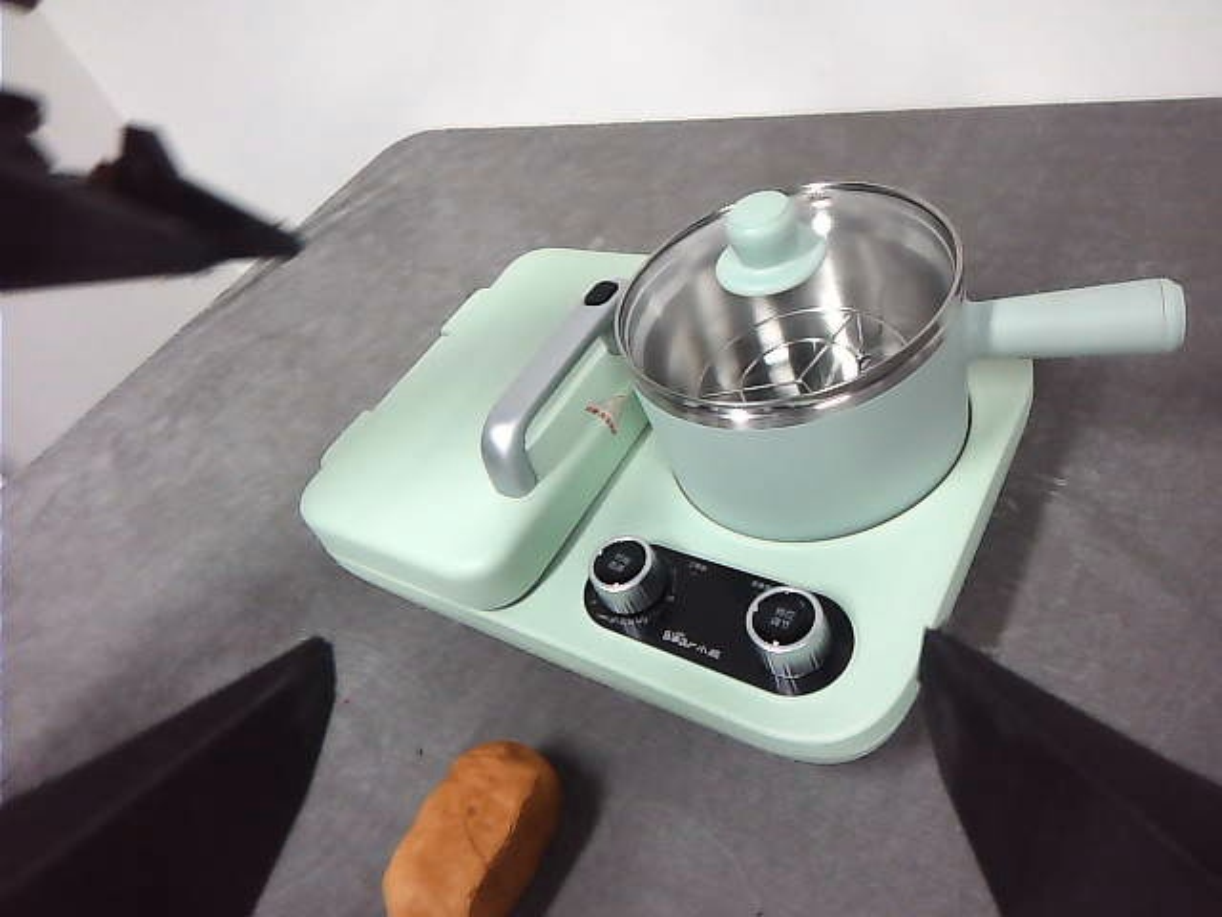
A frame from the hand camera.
width of the lid at (799,300), in cm? Roughly is fine.
10
Tell me the distance between the camera and the lid at (799,300). In cm, please. Roughly is fine.
39
Guess the length of the lid at (799,300). In cm, please. Roughly is fine.
15
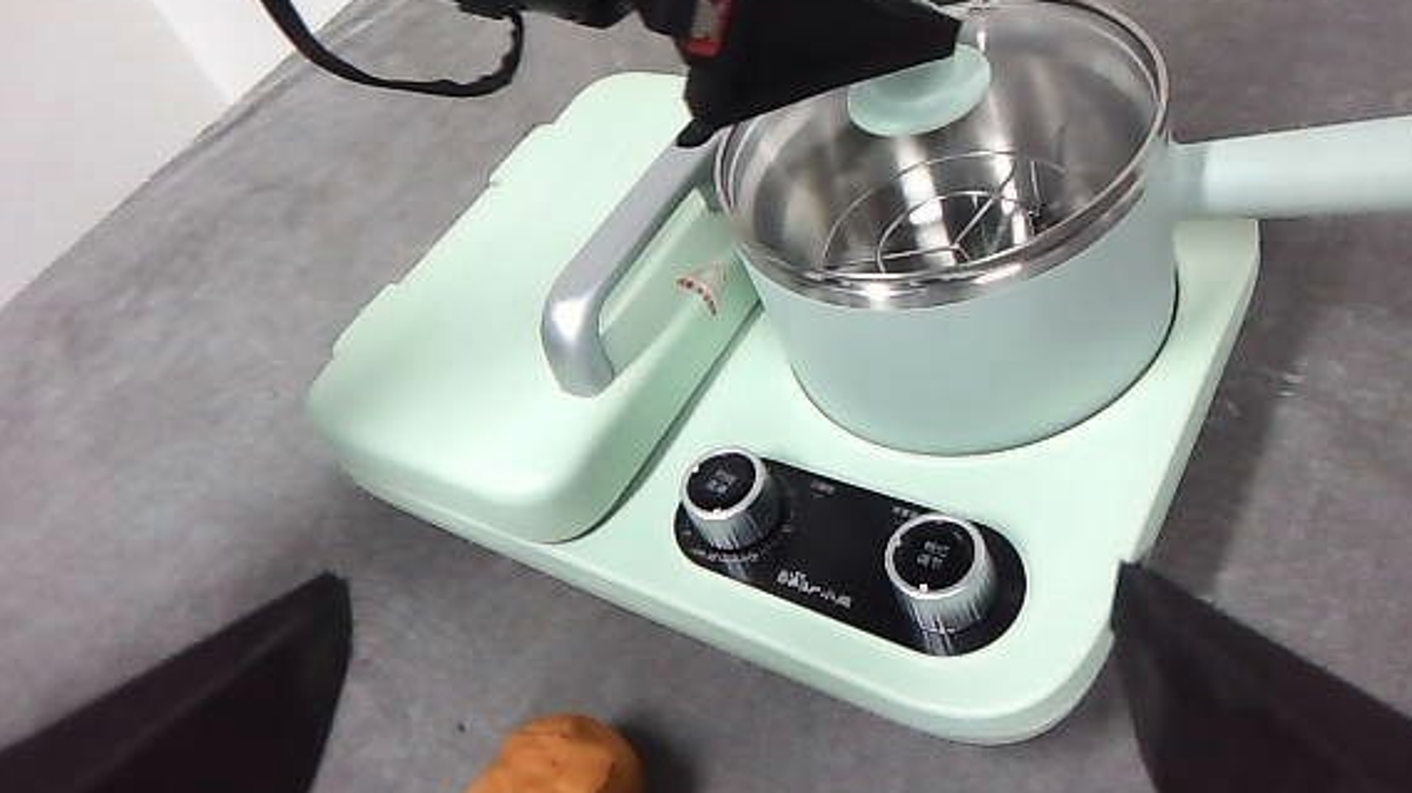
Tell me the distance between the camera and the lid at (1017,110). In cm, please. Roughly is fine.
39
